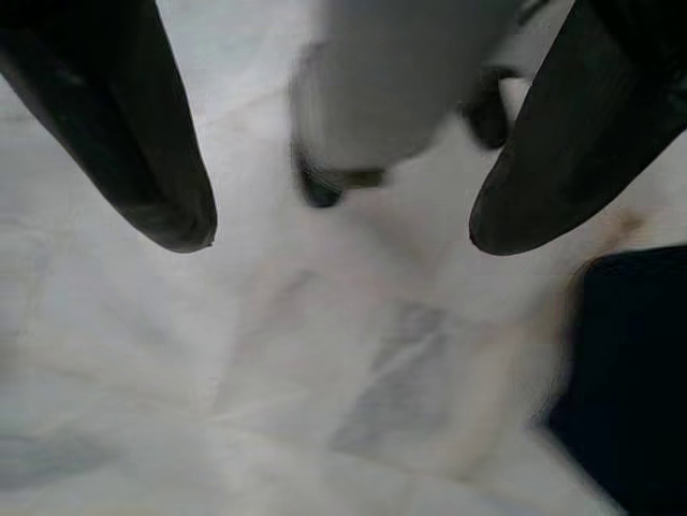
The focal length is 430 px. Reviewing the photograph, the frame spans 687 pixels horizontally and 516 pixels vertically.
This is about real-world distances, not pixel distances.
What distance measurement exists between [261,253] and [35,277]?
296 millimetres

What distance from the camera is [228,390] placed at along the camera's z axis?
1.945 feet

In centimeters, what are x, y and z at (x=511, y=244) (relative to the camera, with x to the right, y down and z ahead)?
(4.1, -0.5, 10.3)

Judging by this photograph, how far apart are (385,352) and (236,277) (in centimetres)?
23.4

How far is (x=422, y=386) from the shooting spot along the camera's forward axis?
0.628m

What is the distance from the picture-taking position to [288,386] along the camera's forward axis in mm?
601

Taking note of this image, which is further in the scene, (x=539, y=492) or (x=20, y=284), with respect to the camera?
(x=539, y=492)

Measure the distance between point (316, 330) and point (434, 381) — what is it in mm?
192

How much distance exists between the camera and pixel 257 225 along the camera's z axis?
0.584m

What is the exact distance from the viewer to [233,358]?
1.940 feet

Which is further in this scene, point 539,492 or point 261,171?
point 539,492

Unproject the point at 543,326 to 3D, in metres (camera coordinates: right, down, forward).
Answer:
(0.325, 0.095, 0.686)

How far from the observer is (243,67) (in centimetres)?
56.2

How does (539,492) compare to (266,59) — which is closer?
(266,59)

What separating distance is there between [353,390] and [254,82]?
442 mm

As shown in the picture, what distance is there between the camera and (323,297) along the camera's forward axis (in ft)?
1.982

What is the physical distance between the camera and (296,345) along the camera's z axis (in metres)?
0.600

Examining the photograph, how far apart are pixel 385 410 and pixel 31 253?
1.723 ft

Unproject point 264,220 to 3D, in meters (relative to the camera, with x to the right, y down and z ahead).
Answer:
(-0.105, -0.063, 0.584)

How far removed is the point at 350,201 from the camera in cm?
59.9

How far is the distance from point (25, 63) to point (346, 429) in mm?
600
